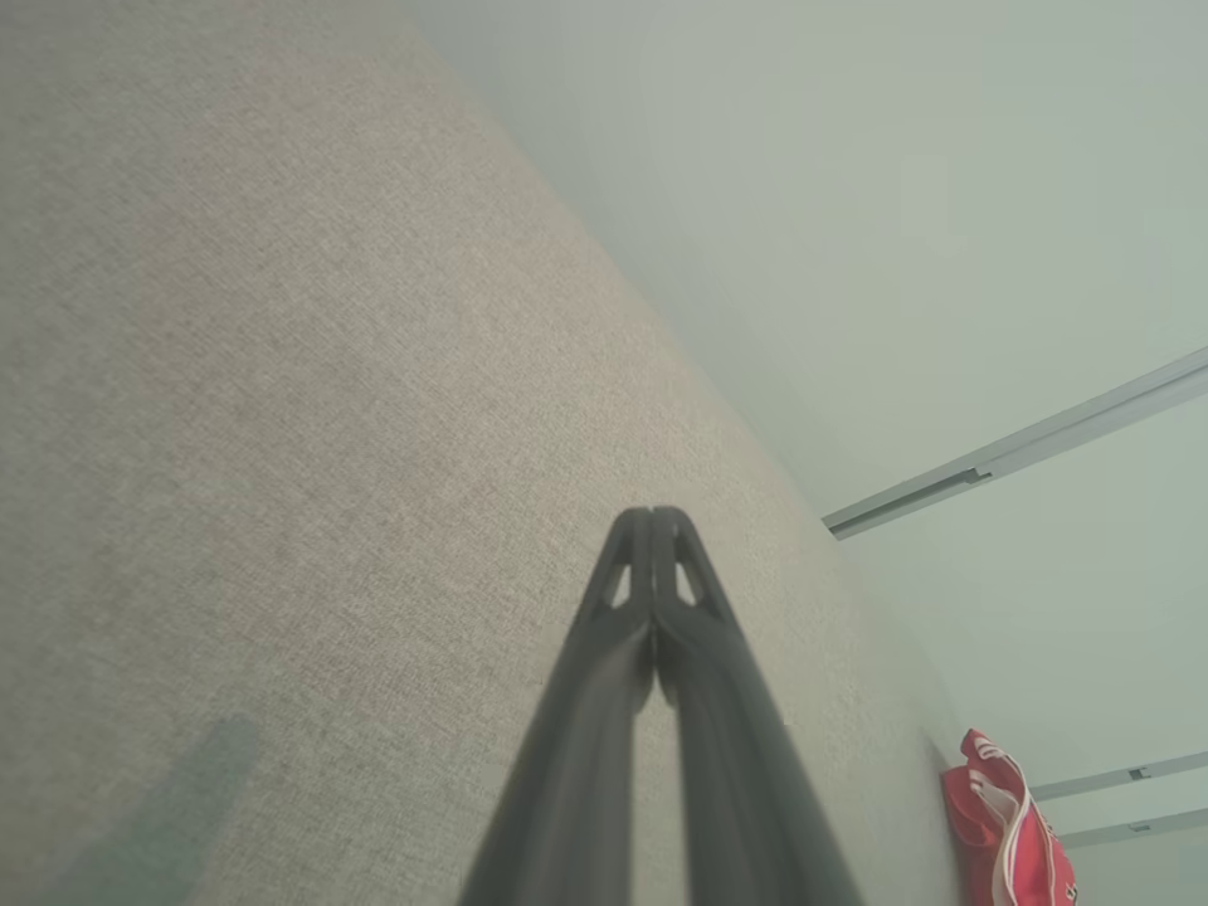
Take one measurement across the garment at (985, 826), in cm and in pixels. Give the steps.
Real span ≈ 7.0 cm
Edges: (953, 835), (1040, 813)
Span in the image = sqrt((1040 - 953)^2 + (835 - 813)^2) = 90 px
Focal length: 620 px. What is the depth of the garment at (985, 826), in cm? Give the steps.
Depth = focal length * real span / span in the image = 620 * 7.0 / 90 = 48.2 cm
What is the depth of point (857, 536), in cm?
101.9
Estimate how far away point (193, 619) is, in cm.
14.9
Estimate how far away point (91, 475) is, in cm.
14.3
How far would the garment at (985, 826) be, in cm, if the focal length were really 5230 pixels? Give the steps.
Depth = focal length * real span / span in the image = 5230 * 7.0 / 90 = 406.8 cm
